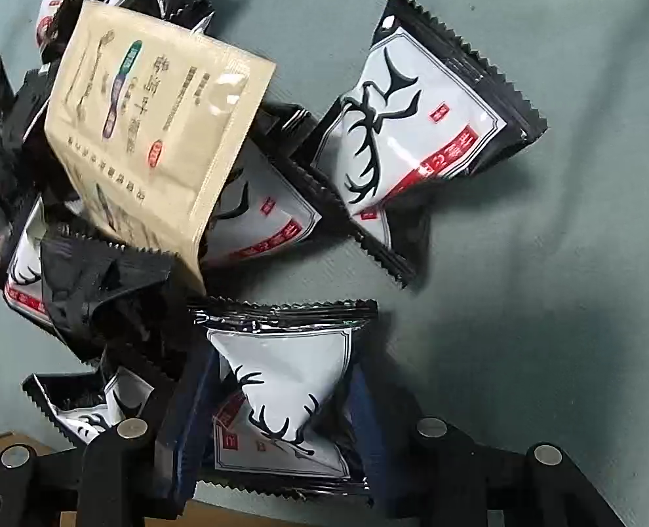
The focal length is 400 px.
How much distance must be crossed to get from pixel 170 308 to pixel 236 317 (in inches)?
0.80

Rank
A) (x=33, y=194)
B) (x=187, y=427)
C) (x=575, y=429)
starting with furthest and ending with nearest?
(x=33, y=194)
(x=575, y=429)
(x=187, y=427)

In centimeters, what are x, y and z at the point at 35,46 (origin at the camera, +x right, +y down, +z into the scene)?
(-15.7, -12.2, 15.7)

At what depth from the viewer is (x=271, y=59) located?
0.125 m

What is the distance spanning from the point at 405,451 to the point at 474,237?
61 millimetres

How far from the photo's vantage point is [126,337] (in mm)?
104

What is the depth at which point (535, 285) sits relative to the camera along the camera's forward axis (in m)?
0.103

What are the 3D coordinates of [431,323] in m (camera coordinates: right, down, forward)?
(0.030, 0.016, 0.108)

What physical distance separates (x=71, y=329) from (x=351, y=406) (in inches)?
3.25

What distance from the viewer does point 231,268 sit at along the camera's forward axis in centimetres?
12.0

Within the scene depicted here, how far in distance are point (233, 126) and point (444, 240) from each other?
0.208 ft

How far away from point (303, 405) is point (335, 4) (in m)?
0.130

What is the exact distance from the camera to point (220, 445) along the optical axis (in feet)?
0.322

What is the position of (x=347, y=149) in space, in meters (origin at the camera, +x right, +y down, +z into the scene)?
(0.006, -0.030, 0.104)

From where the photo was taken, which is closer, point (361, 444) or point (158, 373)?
point (361, 444)

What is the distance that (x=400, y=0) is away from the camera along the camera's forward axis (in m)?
0.089

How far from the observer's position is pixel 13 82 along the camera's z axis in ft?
0.518

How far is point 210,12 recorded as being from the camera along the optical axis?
132 millimetres

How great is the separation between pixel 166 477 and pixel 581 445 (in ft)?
0.370

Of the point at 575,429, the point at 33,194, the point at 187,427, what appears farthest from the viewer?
the point at 33,194

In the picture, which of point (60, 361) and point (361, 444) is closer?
point (361, 444)

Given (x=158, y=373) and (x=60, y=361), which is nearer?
(x=158, y=373)

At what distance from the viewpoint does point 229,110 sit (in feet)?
0.268
